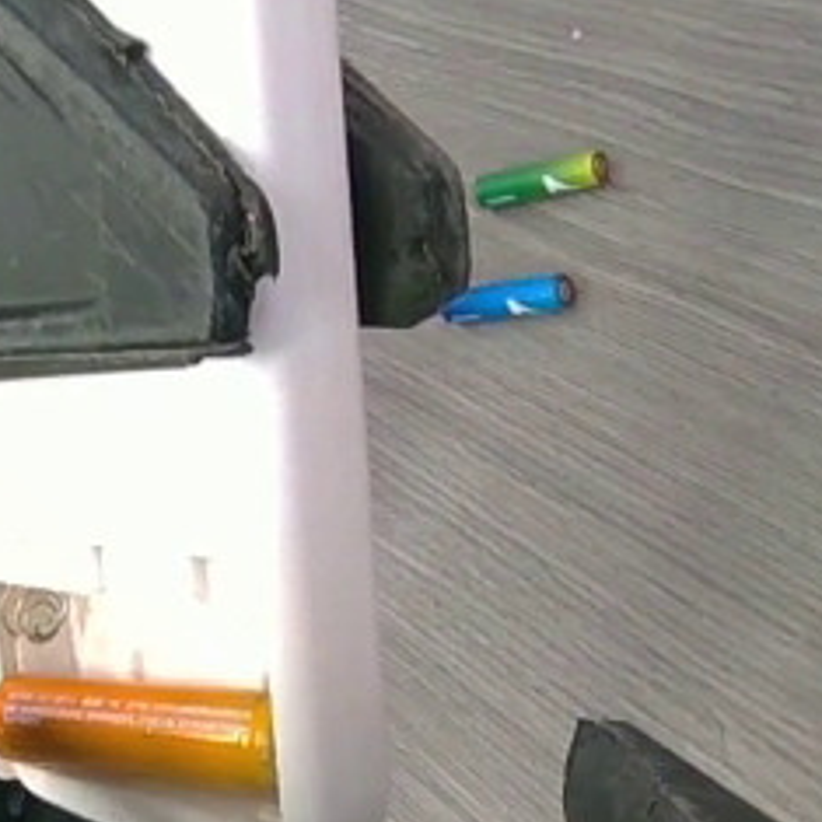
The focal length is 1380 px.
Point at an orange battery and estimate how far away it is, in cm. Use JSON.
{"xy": [110, 729], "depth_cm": 14.0}
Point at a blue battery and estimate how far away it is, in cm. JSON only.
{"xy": [519, 299], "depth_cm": 39.9}
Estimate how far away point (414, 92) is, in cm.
46.9
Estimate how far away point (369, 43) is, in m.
0.492
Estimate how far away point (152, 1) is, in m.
0.113
